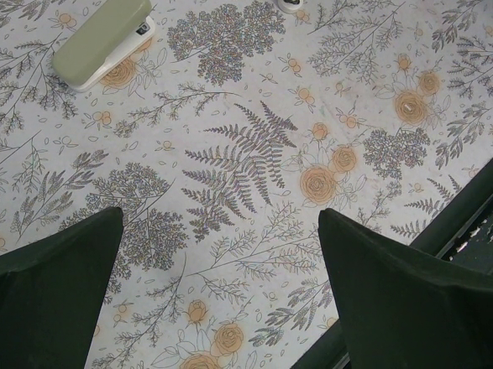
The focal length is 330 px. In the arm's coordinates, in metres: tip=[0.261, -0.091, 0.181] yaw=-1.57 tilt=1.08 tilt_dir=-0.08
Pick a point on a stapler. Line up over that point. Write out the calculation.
Stapler: pixel (120, 25)
Where the gripper would land: (195, 225)
Gap right in the picture ≈ -0.073 m
Gap up in the picture ≈ 0.169 m
Picture right, in the arm's axes = (cos(yaw), sin(yaw)) = (cos(-1.57), sin(-1.57)) = (0.001, -1.000)
Picture up, in the arm's axes = (-sin(yaw), cos(yaw)) = (1.000, 0.001)
Move = gap right · picture right + gap up · picture up = -0.073 · (0.001, -1.000) + 0.169 · (1.000, 0.001) = (0.169, 0.073) m
Goal = tip + move = (0.261, -0.091) + (0.169, 0.073) = (0.430, -0.018) m
Length of the move = √(0.169² + 0.073²) = 0.184 m
Lined up already (within 0.02 m)? 0.184 ≥ 0.02, so no
